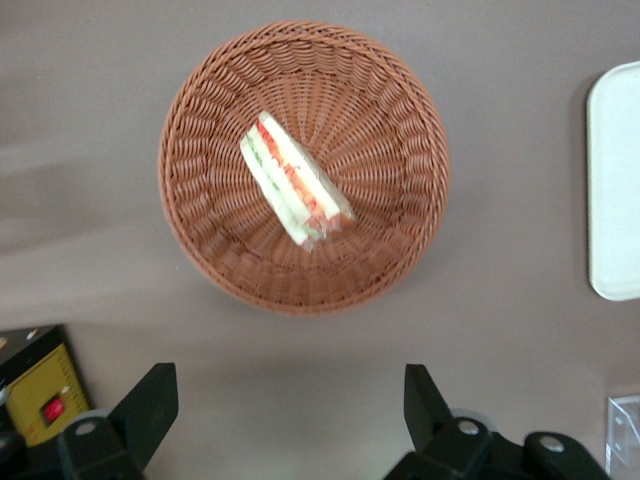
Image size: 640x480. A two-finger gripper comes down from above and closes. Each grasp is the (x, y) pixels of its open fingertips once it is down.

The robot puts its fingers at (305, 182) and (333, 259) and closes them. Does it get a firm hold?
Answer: No

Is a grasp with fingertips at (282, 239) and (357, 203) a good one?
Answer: Yes

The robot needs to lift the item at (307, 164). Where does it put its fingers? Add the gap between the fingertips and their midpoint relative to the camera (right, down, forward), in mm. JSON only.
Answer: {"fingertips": [[276, 222], [326, 168]], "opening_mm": 67, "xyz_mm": [-20, -44, 349]}

